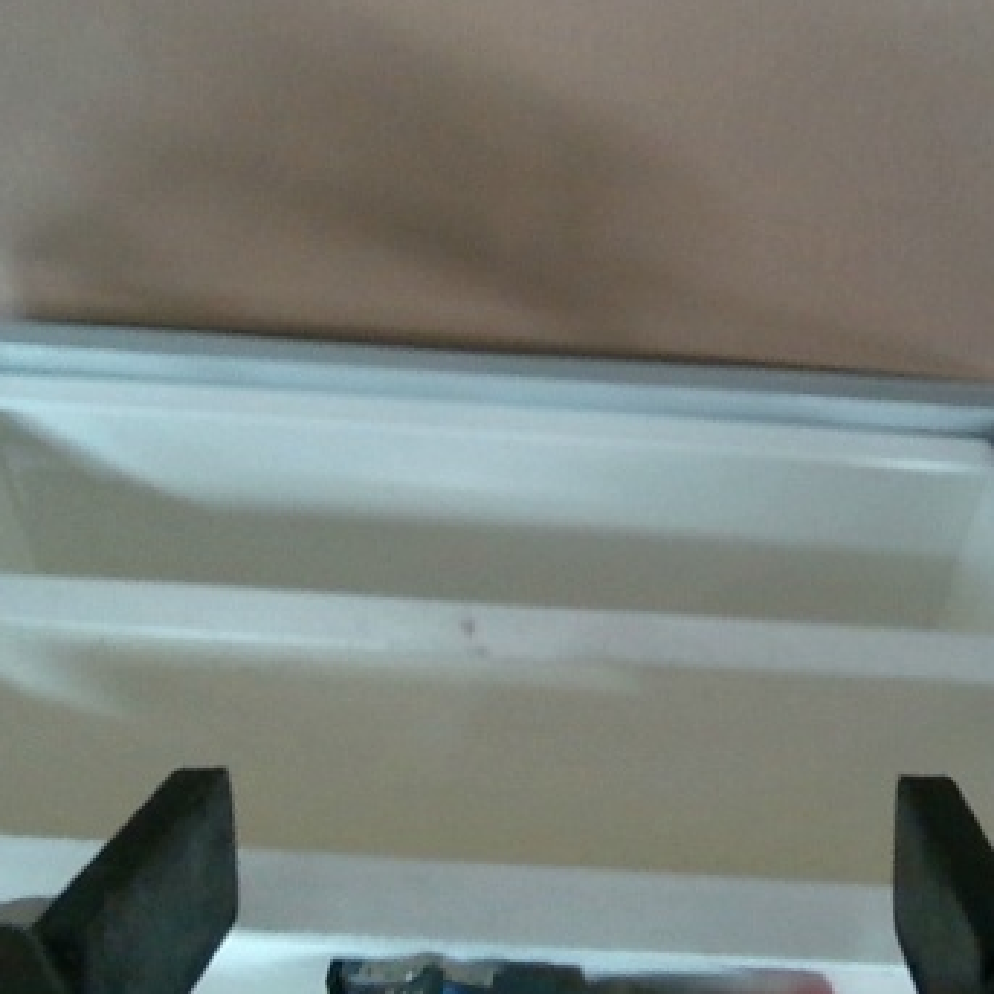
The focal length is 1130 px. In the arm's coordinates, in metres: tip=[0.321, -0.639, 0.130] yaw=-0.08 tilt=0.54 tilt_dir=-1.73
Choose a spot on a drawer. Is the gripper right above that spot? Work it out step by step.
Drawer: at (482, 662)
Spot straight below the gripper: (619, 325)
Error right in the image ≈ -0.021 m
Error up in the image ≈ -0.018 m
Image right, in the arm's axes = (cos(yaw), sin(yaw)) = (cos(-0.08), sin(-0.08)) = (0.997, -0.080)
Image up, in the arm's axes = (-sin(yaw), cos(yaw)) = (0.080, 0.997)
Move = error right × image right + error up × image up = -0.021 × (0.997, -0.080) + (-0.018) × (0.080, 0.997) = (-0.022, -0.016) m
New position = tip + move = (0.321, -0.639) + (-0.022, -0.016) = (0.299, -0.655) m
Distance to move = √((-0.022)² + (-0.016)²) = 0.027 m
Lined up (within 0.02 m)? 0.027 ≥ 0.02, so no
